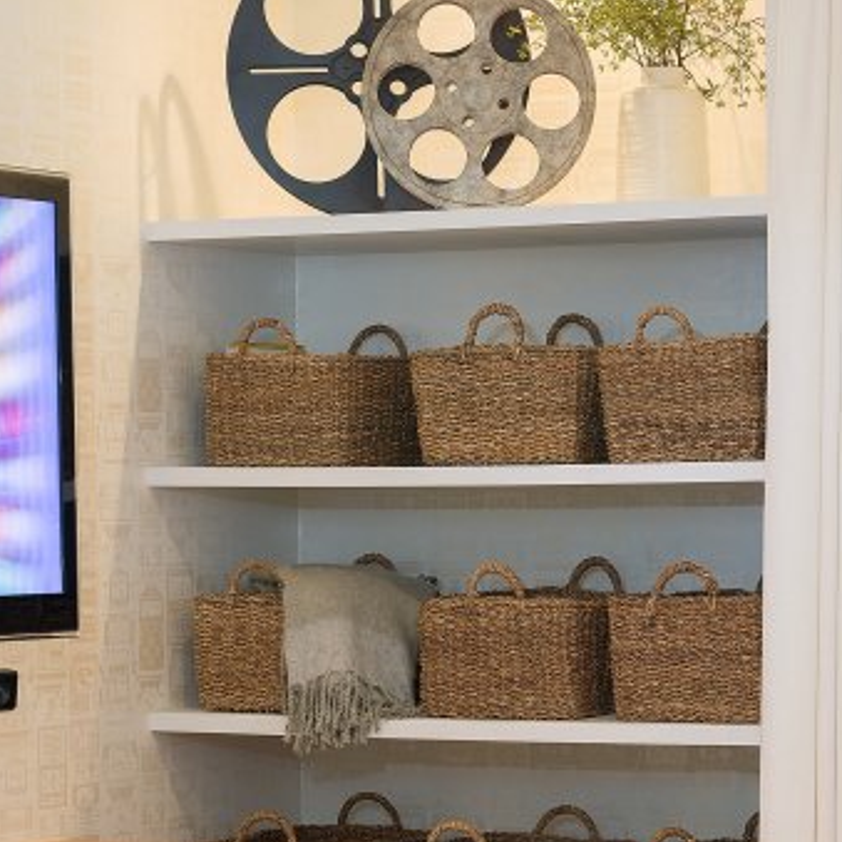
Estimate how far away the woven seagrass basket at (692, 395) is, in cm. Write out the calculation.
Edge pixels: (598, 383), (767, 383)
Physical size ≈ 27.6 cm
Size in the image = 767 - 598 = 169 px
Focal length ≈ 2960 px
Depth = focal length * physical size / size in the image = 2960 * 27.6 / 169 = 483.4 cm
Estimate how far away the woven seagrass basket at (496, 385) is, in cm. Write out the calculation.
Edge pixels: (410, 384), (598, 384)
Physical size ≈ 31.7 cm
Size in the image = 598 - 410 = 188 px
Depth = focal length * physical size / size in the image = 2960 * 31.7 / 188 = 499.1 cm
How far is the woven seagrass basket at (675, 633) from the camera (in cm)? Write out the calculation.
Edge pixels: (684, 560), (684, 725)
Physical size ≈ 27.2 cm
Size in the image = 725 - 560 = 165 px
Depth = focal length * physical size / size in the image = 2960 * 27.2 / 165 = 488.0 cm
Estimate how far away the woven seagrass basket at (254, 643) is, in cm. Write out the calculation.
Edge pixels: (366, 553), (236, 714)
Physical size ≈ 36.7 cm
Size in the image = sqrt((366 - 236)^2 + (714 - 553)^2) = 207 px
Depth = focal length * physical size / size in the image = 2960 * 36.7 / 207 = 524.8 cm
